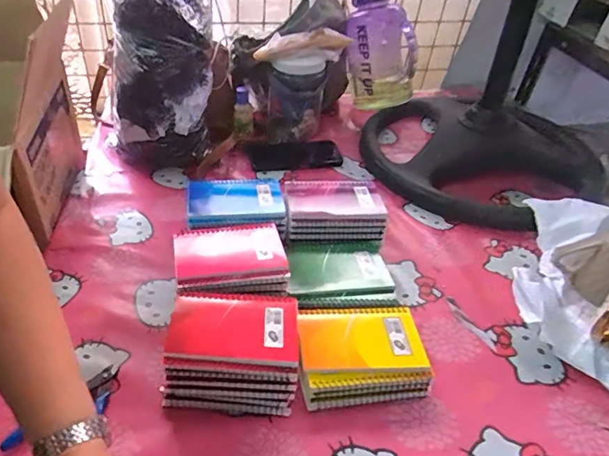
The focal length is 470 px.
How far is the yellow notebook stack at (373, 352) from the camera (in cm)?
52.4
